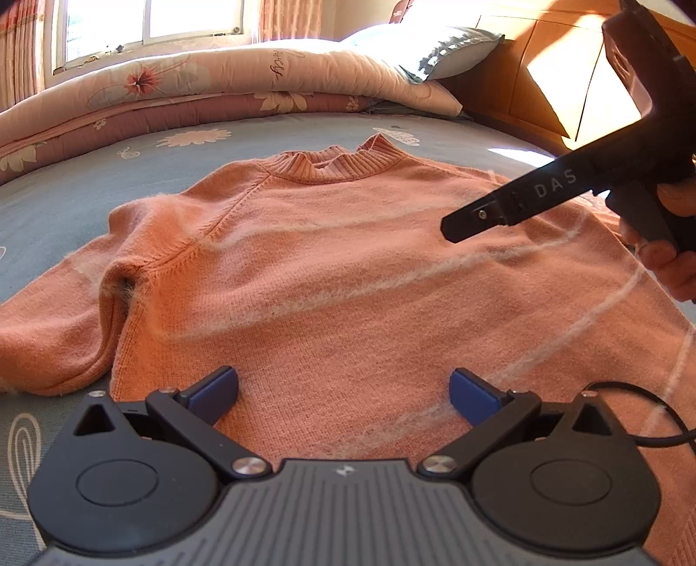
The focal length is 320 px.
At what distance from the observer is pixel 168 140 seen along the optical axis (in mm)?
506

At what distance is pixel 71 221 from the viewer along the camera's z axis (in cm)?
25.8

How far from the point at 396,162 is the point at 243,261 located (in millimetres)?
249

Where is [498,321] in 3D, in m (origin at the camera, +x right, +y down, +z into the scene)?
(0.094, 0.017, 0.183)

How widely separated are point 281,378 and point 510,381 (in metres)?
0.115

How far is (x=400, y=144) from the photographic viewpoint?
1.671 ft

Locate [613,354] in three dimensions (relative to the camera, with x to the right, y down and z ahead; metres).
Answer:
(0.183, 0.041, 0.162)

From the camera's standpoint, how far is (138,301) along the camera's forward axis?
139 millimetres

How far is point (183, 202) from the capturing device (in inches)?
10.26

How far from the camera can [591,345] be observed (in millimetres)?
167

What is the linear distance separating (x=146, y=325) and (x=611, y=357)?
280 millimetres

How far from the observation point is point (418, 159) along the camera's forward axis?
38.2 cm

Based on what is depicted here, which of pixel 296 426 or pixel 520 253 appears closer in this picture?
pixel 296 426

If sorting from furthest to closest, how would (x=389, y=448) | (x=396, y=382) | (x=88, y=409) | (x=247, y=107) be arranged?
(x=247, y=107) > (x=396, y=382) > (x=389, y=448) > (x=88, y=409)

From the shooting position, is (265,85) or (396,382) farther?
(265,85)

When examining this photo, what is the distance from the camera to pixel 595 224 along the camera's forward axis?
0.898 feet

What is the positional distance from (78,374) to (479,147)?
2.402ft
